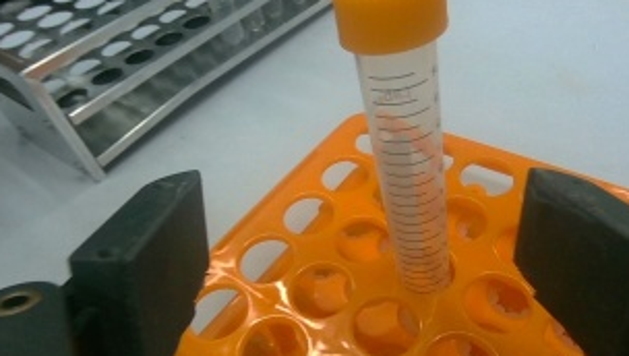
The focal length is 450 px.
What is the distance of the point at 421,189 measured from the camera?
4.19 inches

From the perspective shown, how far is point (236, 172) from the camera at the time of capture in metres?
0.252

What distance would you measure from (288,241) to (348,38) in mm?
80

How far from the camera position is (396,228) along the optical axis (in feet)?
0.384

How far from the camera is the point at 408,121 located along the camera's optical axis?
9.4 cm

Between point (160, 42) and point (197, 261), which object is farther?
point (160, 42)

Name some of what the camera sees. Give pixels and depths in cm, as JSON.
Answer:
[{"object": "tall graduated orange-capped tube", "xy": [404, 152], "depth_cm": 10.0}]

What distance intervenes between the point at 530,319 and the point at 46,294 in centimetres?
11.0

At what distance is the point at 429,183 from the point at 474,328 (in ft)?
0.141

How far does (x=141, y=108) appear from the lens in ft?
0.902

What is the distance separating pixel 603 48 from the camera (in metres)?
0.283

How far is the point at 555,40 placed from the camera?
0.298 m

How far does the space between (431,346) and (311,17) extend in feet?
1.023

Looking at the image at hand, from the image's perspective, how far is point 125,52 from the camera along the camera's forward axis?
27.8cm

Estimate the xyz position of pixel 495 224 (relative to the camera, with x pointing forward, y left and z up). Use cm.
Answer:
(13.9, -5.7, -1.5)

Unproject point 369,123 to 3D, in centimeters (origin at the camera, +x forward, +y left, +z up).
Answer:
(10.1, -1.2, 1.2)

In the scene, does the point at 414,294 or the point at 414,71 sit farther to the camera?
the point at 414,294

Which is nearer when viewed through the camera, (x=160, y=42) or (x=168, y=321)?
(x=168, y=321)
